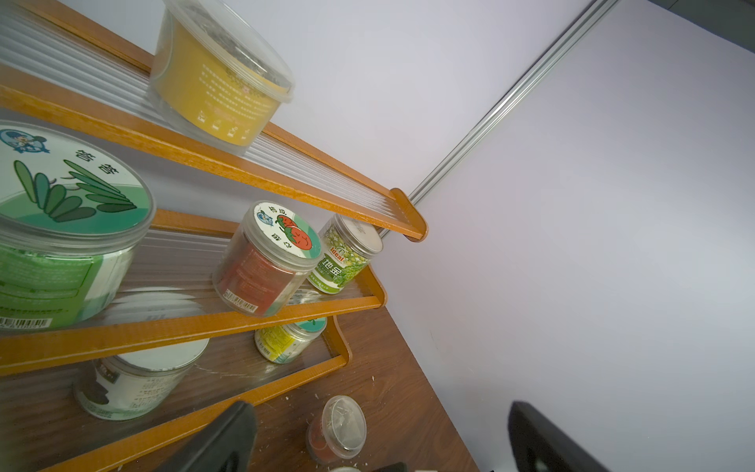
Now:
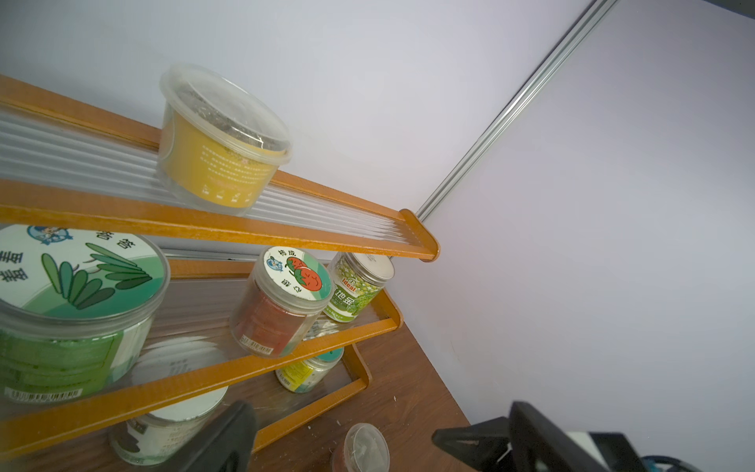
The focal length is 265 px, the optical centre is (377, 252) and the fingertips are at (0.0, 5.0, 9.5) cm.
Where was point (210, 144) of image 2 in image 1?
[212, 63]
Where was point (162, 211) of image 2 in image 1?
[155, 129]
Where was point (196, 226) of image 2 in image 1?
[189, 151]
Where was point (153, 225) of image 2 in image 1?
[144, 140]
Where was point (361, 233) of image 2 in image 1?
[353, 200]
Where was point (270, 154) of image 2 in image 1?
[274, 88]
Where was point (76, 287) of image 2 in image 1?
[53, 200]
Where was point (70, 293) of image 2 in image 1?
[46, 204]
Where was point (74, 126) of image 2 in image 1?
[56, 27]
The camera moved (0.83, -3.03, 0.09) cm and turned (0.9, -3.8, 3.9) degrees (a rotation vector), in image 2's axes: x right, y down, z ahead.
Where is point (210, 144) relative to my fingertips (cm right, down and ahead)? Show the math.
In image 1: (212, 63)
Lens distortion: small, but non-square pixels can throw off triangulation
Estimated depth ≈ 15.4 cm
Right of the camera ≈ -9.7 cm
Down from the camera ≈ -5.9 cm
Offset = (right, down, depth) − fingertips = (-9.7, -5.9, 15.4) − (0.0, 5.0, 9.5) = (-9.7, -10.9, 5.9) cm
Is that point where the fingertips would close? no
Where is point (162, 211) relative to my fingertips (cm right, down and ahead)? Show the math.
In image 1: (155, 129)
Lens distortion: small, but non-square pixels can throw off triangulation
Estimated depth ≈ 15.2 cm
Right of the camera = (x − centre x) × depth ÷ focal length = (162 − 377) × 15.2 ÷ 265 = -12.3 cm
Down from the camera = (y − centre y) × depth ÷ focal length = (211 − 252) × 15.2 ÷ 265 = -2.4 cm
Offset = (right, down, depth) − fingertips = (-12.3, -2.4, 15.2) − (0.0, 5.0, 9.5) = (-12.3, -7.4, 5.7) cm
Is that point where the fingertips would close? no
